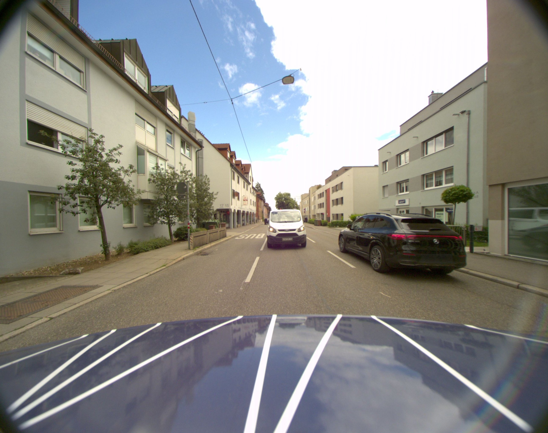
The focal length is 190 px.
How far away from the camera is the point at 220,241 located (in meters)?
13.4

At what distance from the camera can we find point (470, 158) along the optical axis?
12.0 meters

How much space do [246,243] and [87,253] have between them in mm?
7759

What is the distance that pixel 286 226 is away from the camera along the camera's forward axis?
9.63 meters

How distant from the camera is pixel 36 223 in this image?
21.5 ft

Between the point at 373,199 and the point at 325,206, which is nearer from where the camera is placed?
the point at 373,199

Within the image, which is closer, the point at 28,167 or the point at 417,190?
the point at 28,167

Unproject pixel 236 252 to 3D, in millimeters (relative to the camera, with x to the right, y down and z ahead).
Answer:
(-1946, 1676, 9643)

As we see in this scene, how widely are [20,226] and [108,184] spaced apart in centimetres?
265

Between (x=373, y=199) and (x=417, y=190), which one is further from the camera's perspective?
(x=373, y=199)

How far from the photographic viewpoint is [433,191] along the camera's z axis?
14914 mm

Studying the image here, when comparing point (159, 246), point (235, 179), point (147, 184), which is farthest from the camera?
point (235, 179)

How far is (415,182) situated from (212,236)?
17.5m

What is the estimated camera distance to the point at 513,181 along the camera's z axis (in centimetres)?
630

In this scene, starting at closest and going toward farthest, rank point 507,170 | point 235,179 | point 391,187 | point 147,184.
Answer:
point 507,170 < point 147,184 < point 391,187 < point 235,179

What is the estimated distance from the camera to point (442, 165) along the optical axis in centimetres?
1415

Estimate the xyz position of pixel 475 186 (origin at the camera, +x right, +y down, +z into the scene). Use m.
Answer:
(12.26, -1.99, 11.77)

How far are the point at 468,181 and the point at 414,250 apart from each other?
502 inches

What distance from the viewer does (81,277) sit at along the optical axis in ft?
19.3

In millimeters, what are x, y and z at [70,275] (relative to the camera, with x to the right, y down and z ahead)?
(-6054, 1673, 5707)

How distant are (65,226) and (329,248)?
36.7 feet

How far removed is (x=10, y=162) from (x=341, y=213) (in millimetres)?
36866

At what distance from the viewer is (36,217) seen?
258 inches
